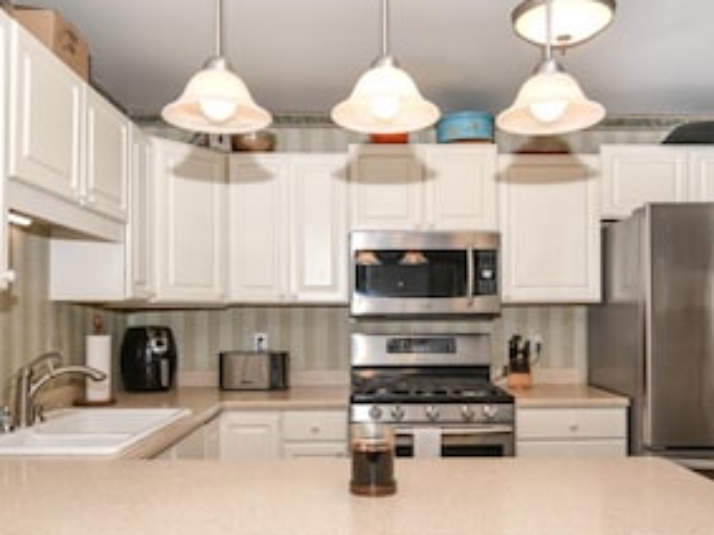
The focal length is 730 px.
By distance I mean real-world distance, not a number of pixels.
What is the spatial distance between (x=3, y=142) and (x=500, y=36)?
1.93m

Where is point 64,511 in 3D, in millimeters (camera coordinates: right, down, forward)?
(-583, 490, 1453)

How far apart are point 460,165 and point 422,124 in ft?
7.24

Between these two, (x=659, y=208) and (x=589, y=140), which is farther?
(x=589, y=140)

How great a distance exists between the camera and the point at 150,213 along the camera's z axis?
3307 millimetres

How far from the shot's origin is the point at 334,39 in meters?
3.05

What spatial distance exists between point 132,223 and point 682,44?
7.88ft

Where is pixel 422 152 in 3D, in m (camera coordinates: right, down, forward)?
(0.34, -0.57, 3.74)

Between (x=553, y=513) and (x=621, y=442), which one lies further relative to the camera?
(x=621, y=442)

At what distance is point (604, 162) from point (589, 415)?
4.27 feet

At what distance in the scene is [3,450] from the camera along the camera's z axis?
217 cm

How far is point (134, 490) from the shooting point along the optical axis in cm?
162

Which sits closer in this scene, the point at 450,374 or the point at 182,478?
the point at 182,478

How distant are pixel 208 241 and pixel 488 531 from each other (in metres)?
2.62

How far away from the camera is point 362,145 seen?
12.3ft

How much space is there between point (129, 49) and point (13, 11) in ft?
2.70

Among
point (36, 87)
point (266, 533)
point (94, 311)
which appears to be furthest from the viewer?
point (94, 311)

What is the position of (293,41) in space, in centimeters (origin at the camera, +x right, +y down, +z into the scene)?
(-25, -92, 308)

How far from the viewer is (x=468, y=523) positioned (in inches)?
51.3

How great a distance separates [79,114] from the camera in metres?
2.47

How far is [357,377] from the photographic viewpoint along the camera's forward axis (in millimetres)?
3934

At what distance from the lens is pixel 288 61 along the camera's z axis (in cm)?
331

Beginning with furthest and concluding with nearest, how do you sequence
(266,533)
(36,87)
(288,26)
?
(288,26) > (36,87) > (266,533)
